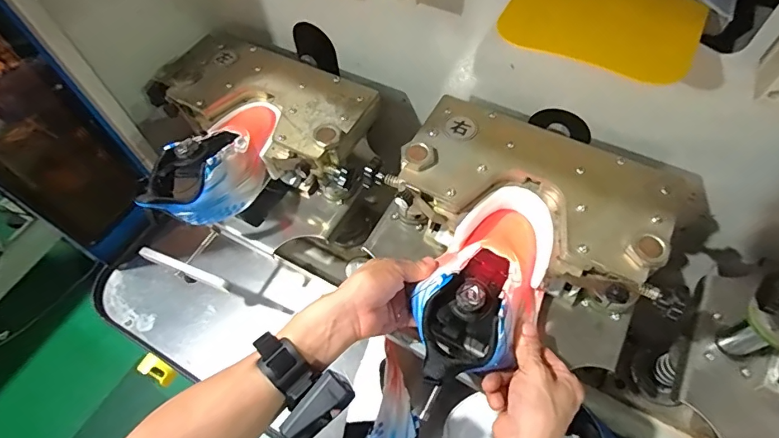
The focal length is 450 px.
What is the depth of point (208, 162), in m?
0.545
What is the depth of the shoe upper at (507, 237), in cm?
47.9
